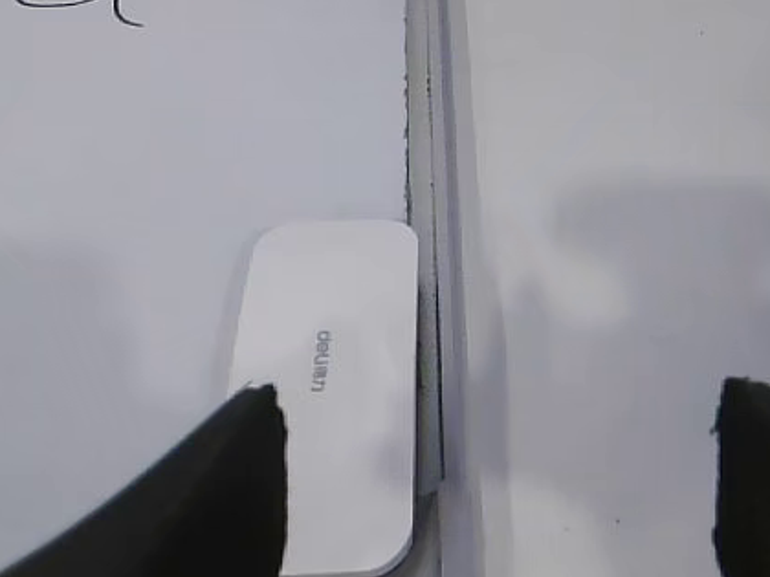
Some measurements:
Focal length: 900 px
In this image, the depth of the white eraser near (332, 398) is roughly 0.29 m.
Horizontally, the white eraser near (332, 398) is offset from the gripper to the left.
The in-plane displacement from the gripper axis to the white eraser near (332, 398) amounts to 0.05 m to the left and 0.09 m down.
